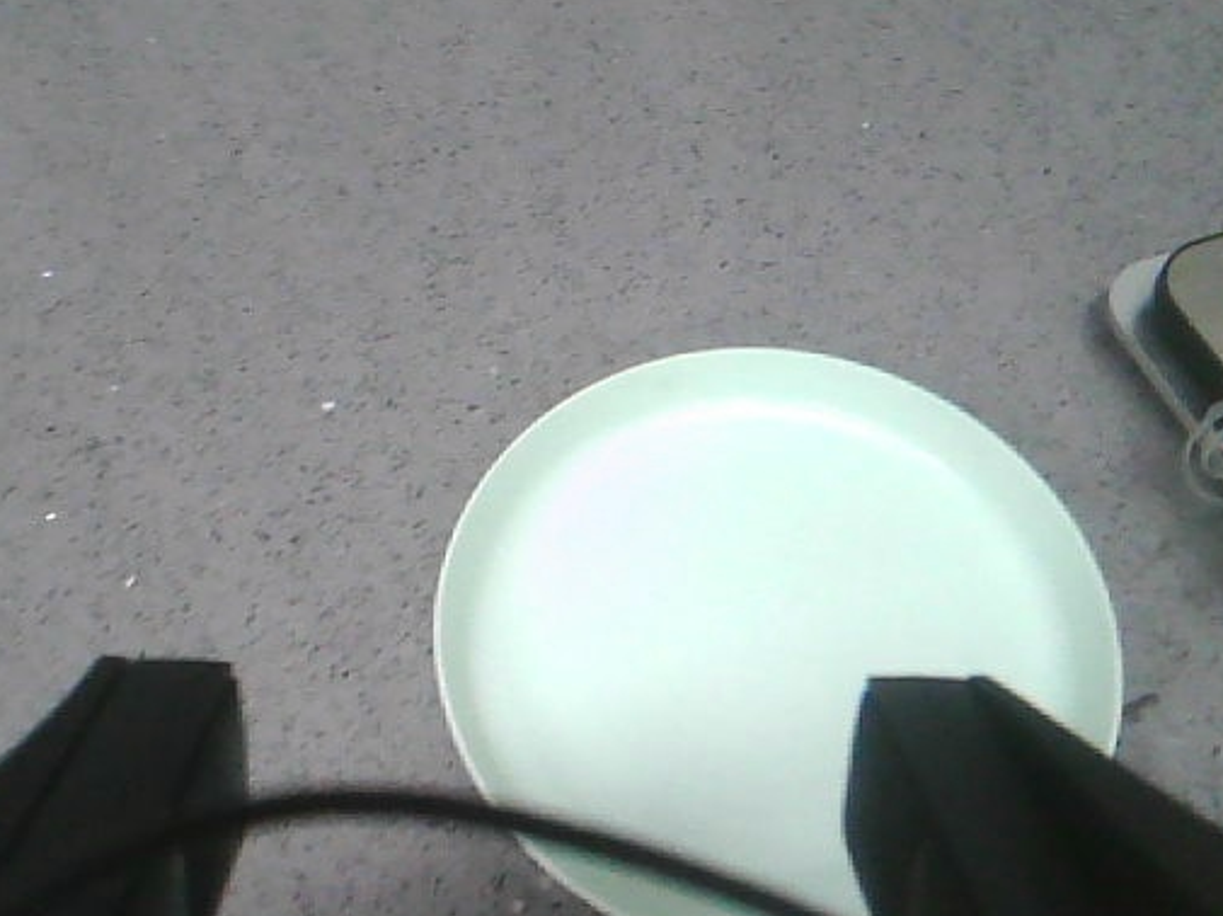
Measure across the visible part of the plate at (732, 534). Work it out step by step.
Physical size ≈ 18.2 cm
Opposite edges: (466, 510), (1115, 730)
Apparent size = sqrt((1115 - 466)^2 + (730 - 510)^2) = 685 px
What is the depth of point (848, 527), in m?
0.354
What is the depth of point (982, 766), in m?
0.095
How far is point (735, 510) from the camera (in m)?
0.359
